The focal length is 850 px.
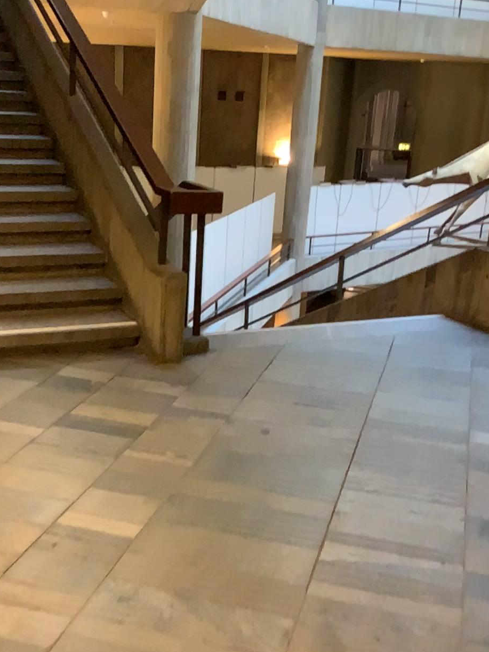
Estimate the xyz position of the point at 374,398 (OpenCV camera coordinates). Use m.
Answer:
(0.65, 0.37, 4.35)

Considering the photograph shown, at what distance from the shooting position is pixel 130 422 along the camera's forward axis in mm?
3814

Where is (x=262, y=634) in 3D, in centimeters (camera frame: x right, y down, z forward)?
(5, 87, 238)

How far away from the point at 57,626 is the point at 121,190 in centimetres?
305

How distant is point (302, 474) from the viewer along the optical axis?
343cm

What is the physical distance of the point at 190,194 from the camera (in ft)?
14.8

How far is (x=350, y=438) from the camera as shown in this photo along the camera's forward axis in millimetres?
3832

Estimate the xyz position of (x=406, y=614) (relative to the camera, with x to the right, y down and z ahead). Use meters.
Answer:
(0.48, 0.86, 2.53)

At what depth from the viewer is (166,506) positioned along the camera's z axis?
10.1 feet

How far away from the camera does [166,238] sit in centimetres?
472

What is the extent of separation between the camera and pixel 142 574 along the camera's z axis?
103 inches

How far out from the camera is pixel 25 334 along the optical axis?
181 inches

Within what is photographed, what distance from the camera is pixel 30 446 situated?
3495mm
